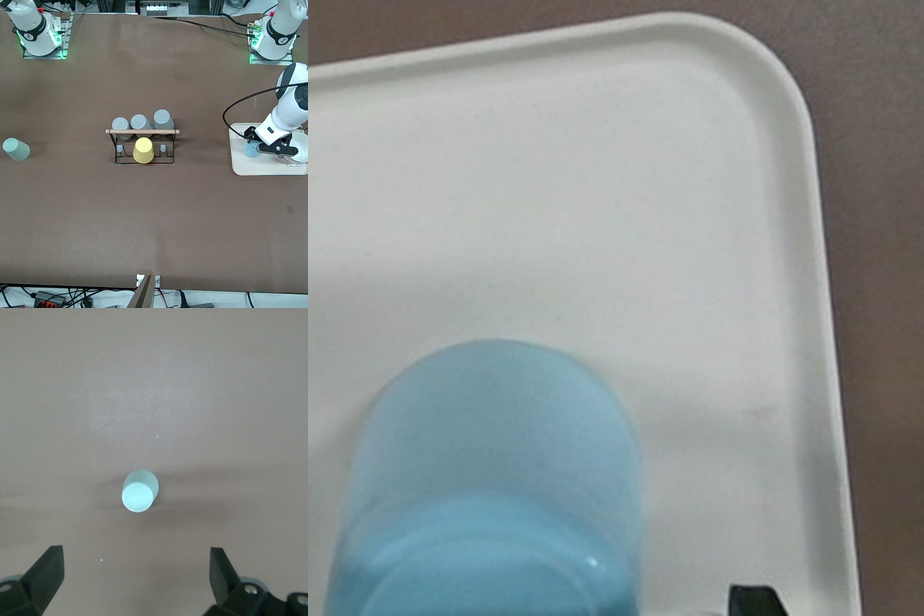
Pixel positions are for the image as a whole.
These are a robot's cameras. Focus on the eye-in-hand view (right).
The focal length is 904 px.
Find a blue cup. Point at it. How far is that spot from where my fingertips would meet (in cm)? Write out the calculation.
Where the fingertips would meet: pixel (465, 607), depth ≈ 16.4 cm
Blue cup: pixel (479, 570), depth ≈ 14.6 cm
Ahead = object depth - fingertip depth = 14.6 - 16.4 = -1.8 cm
Right of the fingertips ≈ 0.3 cm
Down from the fingertips ≈ -1.3 cm
Total distance = √(ahead² + right² + down²) = √((-1.8)² + 0.3² + (-1.3)²) = 2.2 cm
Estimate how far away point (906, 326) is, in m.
0.232
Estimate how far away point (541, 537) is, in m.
0.148
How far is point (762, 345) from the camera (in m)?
0.229
